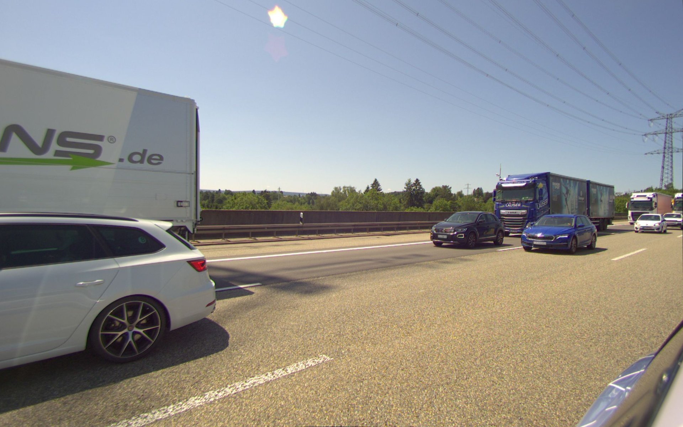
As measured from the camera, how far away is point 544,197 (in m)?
20.5

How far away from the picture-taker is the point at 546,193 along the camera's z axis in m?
21.4

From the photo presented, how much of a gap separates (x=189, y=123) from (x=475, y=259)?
9.02 meters

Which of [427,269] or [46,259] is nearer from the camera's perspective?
[46,259]

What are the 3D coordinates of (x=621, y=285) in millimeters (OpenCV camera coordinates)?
(5898, 1507, 7314)

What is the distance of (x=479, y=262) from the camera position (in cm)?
1030

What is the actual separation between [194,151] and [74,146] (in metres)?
2.00

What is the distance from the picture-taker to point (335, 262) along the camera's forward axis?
1027 cm

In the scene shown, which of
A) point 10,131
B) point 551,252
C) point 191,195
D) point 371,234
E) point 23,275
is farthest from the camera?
point 371,234

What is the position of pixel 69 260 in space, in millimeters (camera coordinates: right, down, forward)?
(-2414, 441, 3186)

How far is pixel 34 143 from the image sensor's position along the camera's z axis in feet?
18.4

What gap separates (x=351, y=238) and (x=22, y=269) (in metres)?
16.4

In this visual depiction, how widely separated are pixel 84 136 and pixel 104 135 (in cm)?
29

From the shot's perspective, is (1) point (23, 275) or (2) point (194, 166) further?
(2) point (194, 166)

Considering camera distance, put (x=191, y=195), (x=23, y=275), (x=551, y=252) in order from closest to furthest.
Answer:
(x=23, y=275) → (x=191, y=195) → (x=551, y=252)

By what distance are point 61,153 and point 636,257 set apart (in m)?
16.0

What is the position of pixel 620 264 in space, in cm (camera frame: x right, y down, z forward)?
(813, 153, 1012)

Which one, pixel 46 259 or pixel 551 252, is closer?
pixel 46 259

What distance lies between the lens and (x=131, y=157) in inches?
256

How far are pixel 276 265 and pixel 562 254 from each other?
1039 cm

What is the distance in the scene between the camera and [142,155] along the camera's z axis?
6621 millimetres

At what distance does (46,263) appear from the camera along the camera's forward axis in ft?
10.1

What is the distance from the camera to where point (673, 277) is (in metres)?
8.07
